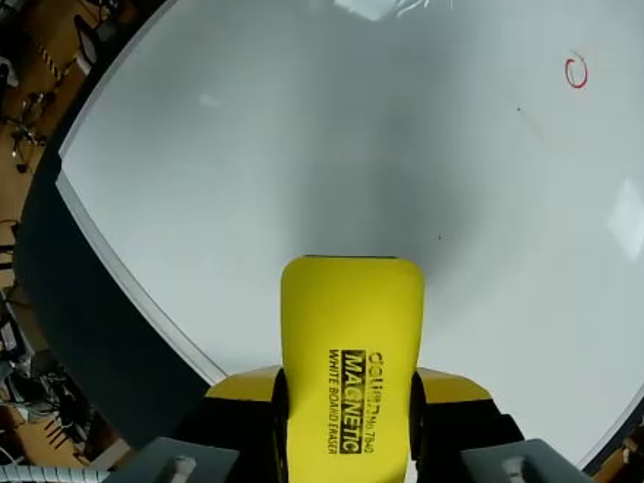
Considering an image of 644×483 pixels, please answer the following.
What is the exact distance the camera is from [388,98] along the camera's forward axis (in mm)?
172

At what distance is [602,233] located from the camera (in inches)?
5.98

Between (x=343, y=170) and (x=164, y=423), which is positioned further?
(x=164, y=423)

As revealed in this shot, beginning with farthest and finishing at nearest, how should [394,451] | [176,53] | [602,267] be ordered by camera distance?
[176,53]
[602,267]
[394,451]

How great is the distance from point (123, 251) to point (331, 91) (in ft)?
0.622

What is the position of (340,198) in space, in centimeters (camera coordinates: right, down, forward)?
(1.1, -2.5, 17.8)

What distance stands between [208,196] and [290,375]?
0.451ft

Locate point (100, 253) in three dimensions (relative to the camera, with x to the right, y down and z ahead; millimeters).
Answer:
(-184, 11, 207)

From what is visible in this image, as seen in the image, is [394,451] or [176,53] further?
[176,53]

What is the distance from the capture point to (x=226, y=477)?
0.155ft

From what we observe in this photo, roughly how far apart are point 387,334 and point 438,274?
9.4 centimetres

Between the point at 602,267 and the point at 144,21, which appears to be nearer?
the point at 602,267

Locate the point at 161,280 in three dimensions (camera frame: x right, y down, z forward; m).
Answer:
(-0.114, 0.027, 0.198)

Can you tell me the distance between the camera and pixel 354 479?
0.087m

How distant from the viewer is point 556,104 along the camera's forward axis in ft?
0.506

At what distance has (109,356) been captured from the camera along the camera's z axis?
8.29 inches

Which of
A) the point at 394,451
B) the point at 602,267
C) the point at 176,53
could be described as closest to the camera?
the point at 394,451

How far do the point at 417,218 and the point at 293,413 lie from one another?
126 millimetres

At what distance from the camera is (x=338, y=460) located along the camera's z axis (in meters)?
0.087

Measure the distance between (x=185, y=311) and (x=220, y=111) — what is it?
0.137 metres

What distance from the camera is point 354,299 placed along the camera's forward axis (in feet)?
0.307

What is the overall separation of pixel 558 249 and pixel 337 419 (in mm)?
173

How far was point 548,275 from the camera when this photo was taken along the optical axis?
0.526 ft
